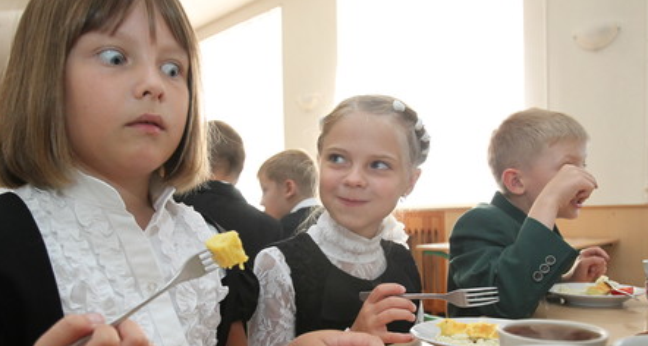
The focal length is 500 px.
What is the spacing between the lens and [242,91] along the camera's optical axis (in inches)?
291

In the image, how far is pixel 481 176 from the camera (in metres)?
4.49

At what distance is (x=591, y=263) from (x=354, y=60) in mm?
4204

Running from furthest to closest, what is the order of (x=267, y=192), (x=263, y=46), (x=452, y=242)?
(x=263, y=46) > (x=267, y=192) > (x=452, y=242)

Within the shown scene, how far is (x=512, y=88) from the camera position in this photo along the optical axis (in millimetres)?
4337

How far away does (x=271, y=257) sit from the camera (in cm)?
141

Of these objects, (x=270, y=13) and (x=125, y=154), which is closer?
(x=125, y=154)

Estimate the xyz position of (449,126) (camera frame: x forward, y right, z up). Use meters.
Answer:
(4.71, 1.17, 0.43)

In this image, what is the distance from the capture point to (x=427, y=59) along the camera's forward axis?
491 cm

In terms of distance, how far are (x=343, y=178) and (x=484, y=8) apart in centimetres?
373

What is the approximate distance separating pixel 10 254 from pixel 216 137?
2451 millimetres

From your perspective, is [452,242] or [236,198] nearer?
[452,242]

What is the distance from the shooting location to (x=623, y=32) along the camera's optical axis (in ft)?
12.2

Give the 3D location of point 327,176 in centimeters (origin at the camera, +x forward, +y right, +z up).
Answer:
(144, 1, -1)

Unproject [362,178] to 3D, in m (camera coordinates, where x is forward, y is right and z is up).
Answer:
(1.40, 0.11, -0.01)

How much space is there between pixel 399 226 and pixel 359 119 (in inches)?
18.3

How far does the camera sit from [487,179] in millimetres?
4452

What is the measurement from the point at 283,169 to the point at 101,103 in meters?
2.55

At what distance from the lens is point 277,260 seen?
1410 millimetres

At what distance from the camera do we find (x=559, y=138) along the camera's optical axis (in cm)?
172

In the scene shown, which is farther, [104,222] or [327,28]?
[327,28]

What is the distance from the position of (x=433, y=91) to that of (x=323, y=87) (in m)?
1.51

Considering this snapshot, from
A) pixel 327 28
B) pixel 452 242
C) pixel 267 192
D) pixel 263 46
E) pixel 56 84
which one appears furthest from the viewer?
pixel 263 46
